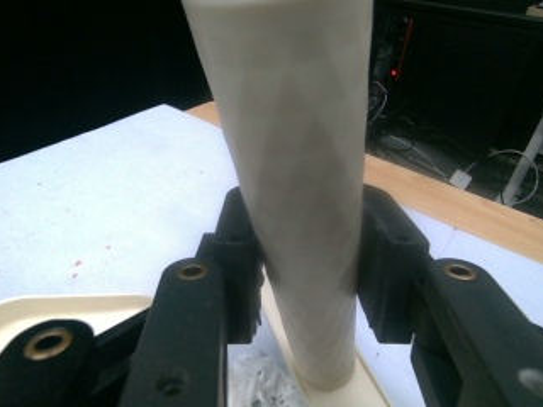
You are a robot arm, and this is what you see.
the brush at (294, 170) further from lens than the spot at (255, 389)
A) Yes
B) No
B
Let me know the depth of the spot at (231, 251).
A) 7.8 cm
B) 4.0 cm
A
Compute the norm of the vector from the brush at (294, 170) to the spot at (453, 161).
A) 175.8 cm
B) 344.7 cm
A
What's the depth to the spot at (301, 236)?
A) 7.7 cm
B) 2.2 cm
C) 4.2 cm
A
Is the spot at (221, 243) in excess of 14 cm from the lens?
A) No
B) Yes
A
